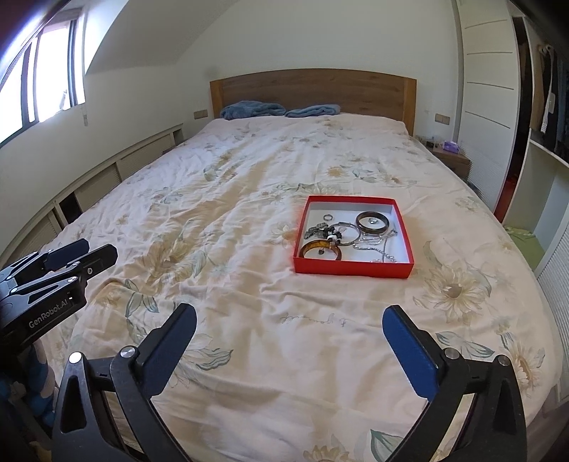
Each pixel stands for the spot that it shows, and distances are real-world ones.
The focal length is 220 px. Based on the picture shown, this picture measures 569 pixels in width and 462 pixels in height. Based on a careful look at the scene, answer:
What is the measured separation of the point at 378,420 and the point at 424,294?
22.1cm

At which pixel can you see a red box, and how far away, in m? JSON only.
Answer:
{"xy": [354, 273], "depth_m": 0.351}

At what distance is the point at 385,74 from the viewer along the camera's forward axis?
1305 millimetres

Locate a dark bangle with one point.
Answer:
[372, 222]

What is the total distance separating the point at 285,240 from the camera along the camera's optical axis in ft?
1.44

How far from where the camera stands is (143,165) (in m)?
1.56

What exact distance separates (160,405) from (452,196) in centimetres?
83.6

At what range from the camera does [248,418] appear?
7.29 inches

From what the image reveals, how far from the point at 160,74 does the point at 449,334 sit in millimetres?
2526

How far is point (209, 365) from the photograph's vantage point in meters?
0.23

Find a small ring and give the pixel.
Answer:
(327, 217)

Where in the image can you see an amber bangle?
(320, 250)

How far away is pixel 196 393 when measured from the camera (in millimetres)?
205

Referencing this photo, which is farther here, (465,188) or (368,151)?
(368,151)

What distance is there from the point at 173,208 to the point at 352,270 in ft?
1.62

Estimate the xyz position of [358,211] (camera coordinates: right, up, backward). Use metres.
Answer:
(0.162, 0.074, -0.497)

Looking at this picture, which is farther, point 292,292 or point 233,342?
point 292,292

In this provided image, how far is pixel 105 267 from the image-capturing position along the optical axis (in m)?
0.13

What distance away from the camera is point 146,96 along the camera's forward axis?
4.302ft

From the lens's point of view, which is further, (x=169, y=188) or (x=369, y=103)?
(x=369, y=103)

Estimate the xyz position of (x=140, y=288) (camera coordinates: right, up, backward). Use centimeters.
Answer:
(-28.1, -8.7, -33.8)
